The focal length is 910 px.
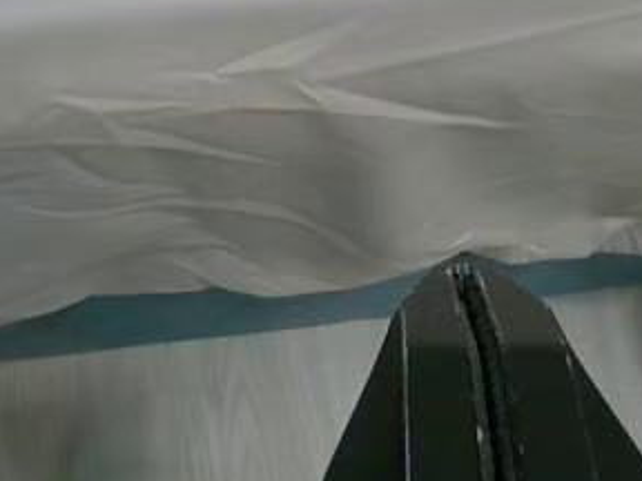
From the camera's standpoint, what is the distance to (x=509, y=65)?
0.980ft

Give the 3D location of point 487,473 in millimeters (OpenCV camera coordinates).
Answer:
(14, 19, 75)

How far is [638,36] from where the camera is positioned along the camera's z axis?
29.9 cm

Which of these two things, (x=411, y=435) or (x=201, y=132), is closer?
(x=411, y=435)

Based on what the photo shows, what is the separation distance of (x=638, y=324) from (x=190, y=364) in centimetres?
36.2

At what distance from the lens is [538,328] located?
8.8cm

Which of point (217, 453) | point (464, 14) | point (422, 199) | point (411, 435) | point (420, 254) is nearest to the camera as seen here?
point (411, 435)

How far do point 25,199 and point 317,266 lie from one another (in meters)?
0.158

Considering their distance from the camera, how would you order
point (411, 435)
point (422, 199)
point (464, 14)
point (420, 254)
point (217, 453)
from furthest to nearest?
point (217, 453) → point (420, 254) → point (422, 199) → point (464, 14) → point (411, 435)

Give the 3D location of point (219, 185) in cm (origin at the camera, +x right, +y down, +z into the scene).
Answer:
(-3.9, -2.2, 35.8)

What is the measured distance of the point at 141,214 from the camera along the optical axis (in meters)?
0.374

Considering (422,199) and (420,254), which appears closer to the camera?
(422,199)

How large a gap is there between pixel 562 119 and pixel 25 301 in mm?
263

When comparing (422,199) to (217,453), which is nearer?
(422,199)

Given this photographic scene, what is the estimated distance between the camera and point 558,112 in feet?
1.051

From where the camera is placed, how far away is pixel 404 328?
91mm

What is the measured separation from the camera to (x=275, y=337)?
721 mm

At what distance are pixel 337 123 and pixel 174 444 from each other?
447 mm

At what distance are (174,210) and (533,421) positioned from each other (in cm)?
31.0

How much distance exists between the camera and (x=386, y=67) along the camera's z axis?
0.295m

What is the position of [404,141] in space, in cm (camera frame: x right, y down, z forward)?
(3.1, -3.7, 32.8)

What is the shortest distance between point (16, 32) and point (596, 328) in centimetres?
56.5

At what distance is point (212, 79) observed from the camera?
0.297 m
